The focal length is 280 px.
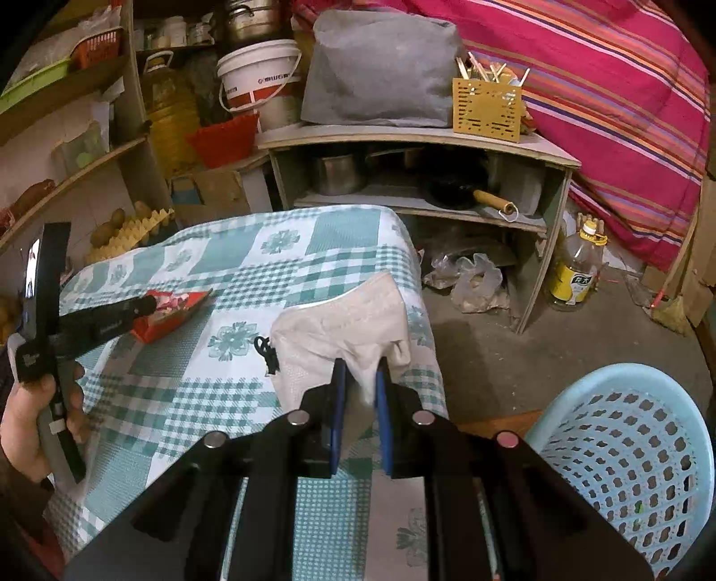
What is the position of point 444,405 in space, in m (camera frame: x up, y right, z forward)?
(-0.072, 0.055, 0.161)

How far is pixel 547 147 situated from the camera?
46.2 centimetres

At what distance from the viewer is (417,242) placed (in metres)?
0.88

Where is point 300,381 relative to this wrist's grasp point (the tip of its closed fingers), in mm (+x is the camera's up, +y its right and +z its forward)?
(-8, -30, 2)

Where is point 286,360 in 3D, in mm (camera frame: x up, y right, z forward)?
(-35, -37, 135)

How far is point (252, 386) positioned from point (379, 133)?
54.5 centimetres

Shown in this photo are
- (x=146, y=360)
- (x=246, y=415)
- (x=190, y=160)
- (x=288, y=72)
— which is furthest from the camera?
(x=190, y=160)

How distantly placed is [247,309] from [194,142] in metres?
0.66

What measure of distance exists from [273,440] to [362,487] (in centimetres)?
8.9

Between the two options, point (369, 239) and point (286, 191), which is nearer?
point (369, 239)

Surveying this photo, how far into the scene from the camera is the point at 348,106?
0.62 m

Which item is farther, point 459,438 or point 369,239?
point 369,239

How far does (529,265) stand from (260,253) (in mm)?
711

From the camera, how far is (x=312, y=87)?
2.153 feet

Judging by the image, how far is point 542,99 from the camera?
548mm

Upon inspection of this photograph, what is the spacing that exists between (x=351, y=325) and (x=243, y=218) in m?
0.29

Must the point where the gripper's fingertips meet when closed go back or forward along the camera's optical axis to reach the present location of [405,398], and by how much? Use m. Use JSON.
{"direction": "back", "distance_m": 0.039}

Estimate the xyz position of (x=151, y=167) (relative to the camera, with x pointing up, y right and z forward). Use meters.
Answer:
(0.378, -0.620, 0.585)

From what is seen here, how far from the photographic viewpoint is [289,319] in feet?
0.47

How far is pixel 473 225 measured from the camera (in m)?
0.89

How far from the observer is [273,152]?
24.76 inches

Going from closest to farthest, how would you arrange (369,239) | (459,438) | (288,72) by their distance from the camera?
(459,438)
(369,239)
(288,72)

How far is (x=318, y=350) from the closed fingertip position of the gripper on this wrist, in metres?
0.02

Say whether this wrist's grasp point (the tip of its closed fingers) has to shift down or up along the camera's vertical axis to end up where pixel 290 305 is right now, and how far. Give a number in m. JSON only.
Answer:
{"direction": "up", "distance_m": 0.025}

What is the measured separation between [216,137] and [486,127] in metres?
0.66

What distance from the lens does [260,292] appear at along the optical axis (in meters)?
0.26

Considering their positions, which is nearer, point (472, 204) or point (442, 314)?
point (472, 204)
